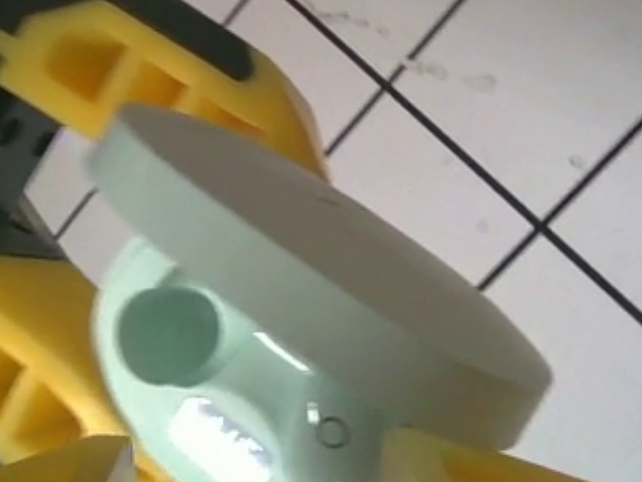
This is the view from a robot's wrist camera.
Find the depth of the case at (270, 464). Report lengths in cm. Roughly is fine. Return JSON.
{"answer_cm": 12}
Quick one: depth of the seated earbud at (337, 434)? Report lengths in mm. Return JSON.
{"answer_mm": 111}
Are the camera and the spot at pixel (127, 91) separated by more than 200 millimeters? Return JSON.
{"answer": false}
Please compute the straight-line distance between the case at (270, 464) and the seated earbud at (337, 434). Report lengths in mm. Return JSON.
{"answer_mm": 13}
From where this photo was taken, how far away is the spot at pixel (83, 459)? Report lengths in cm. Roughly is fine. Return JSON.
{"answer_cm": 8}
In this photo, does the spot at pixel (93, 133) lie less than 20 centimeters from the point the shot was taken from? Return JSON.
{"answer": true}
